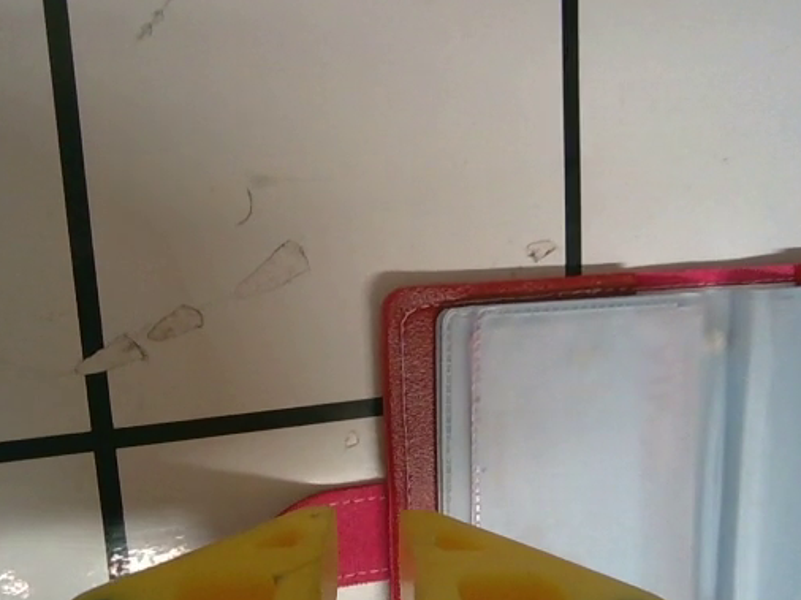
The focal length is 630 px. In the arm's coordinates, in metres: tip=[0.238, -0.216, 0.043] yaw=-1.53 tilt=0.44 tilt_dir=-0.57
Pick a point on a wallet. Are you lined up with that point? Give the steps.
Wallet: pixel (412, 402)
Where the gripper would land: (320, 460)
Offset right in the picture: about 0.018 m
Offset up in the picture: about 0.012 m
Picture right, in the arm's axes = (cos(yaw), sin(yaw)) = (cos(-1.53), sin(-1.53)) = (0.041, -0.999)
Picture up, in the arm's axes = (-sin(yaw), cos(yaw)) = (0.999, 0.041)
Move = offset right * picture right + offset up * picture up = 0.018 * (0.041, -0.999) + 0.012 * (0.999, 0.041) = (0.013, -0.017) m
Target = tip + move = (0.238, -0.216) + (0.013, -0.017) = (0.251, -0.233) m
Length of the move = sqrt(0.013^2 + (-0.017)^2) = 0.021 m
Lined up (within 0.02 m)? 0.021 >= 0.02, so no
